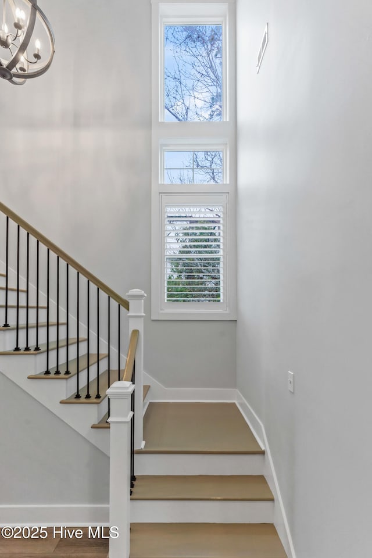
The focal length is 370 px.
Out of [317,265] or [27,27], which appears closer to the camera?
[317,265]

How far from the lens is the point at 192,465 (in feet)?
8.82

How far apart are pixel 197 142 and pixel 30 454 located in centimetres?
348

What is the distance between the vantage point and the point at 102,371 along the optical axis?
3.64 m

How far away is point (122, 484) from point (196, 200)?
2.90 m

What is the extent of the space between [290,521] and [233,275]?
2434 mm

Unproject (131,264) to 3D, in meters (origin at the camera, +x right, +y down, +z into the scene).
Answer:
(-0.60, -0.16, 4.06)

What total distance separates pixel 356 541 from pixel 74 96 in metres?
4.46

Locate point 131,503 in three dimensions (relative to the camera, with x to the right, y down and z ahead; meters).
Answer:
(-0.36, 1.47, 2.40)

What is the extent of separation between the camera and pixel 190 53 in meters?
4.31

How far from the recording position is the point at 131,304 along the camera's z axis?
276cm

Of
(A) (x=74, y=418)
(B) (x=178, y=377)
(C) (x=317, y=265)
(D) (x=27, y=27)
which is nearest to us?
(C) (x=317, y=265)

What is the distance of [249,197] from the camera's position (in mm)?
3293

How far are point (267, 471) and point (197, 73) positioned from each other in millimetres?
4164

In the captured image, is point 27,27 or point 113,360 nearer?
point 27,27

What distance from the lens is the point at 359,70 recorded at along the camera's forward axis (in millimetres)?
1226

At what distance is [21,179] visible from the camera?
407 cm

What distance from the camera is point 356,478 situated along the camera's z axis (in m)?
1.24

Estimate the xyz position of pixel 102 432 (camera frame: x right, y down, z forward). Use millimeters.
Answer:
(-618, 1140, 2717)

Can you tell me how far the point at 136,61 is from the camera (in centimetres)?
411

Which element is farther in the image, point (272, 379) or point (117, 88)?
point (117, 88)

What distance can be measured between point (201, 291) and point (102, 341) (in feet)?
3.97

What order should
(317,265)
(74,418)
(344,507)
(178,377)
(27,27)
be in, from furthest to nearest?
1. (178,377)
2. (74,418)
3. (27,27)
4. (317,265)
5. (344,507)
